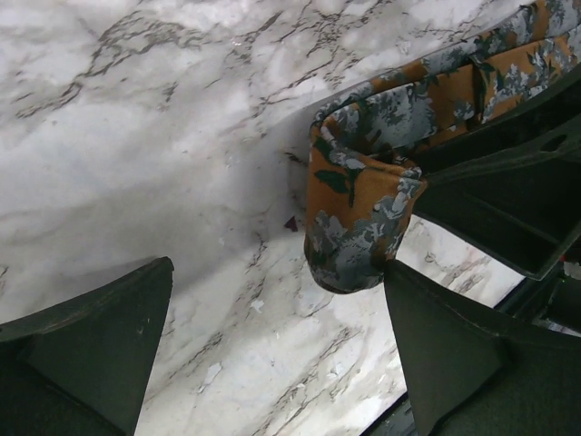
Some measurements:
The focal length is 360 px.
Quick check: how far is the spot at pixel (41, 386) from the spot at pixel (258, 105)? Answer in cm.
Roughly 12.4 centimeters in a straight line.
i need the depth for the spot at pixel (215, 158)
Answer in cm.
Estimated at 15.1 centimeters.
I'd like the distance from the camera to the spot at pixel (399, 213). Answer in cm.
It's 14.2 centimeters away.
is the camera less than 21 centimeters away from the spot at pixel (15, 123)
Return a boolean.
true
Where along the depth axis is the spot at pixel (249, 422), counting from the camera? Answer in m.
Maybe 0.211 meters.
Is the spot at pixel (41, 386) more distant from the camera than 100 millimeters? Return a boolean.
false
